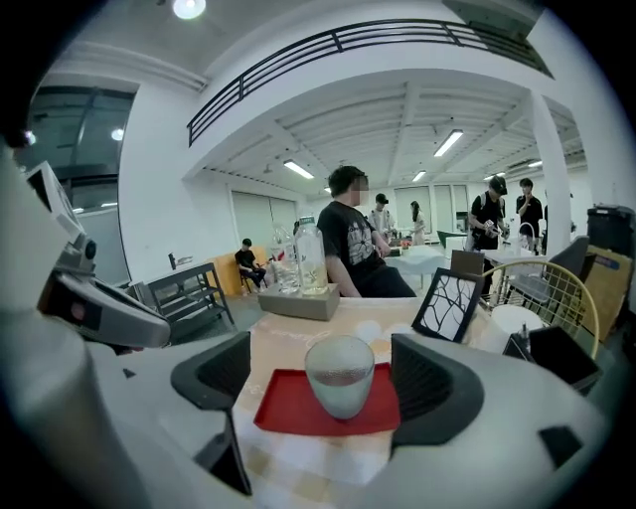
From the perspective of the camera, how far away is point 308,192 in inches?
214.99

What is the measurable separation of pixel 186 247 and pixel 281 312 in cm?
285.4

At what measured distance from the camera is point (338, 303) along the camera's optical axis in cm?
44.7

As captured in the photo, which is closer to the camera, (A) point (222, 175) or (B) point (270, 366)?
(B) point (270, 366)

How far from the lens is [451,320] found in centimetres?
21.9

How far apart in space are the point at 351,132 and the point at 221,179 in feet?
9.259

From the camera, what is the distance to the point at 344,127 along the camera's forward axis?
201.5cm

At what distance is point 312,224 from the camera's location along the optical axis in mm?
397

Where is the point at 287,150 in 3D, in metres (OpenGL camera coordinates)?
(-0.588, 2.068, -2.470)

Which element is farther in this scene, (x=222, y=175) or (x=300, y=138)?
(x=222, y=175)

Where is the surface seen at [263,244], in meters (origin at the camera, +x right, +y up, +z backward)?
(-1.519, 0.411, -4.015)

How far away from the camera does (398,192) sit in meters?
4.551

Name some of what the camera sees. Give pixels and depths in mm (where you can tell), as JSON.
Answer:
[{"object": "cup", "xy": [339, 374], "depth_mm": 133}, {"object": "tray", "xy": [283, 411]}]

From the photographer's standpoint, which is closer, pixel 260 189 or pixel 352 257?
pixel 352 257

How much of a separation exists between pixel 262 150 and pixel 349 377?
319.9cm

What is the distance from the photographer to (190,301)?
1239 millimetres

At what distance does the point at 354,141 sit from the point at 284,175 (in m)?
1.962

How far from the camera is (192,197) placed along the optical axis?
221.9cm
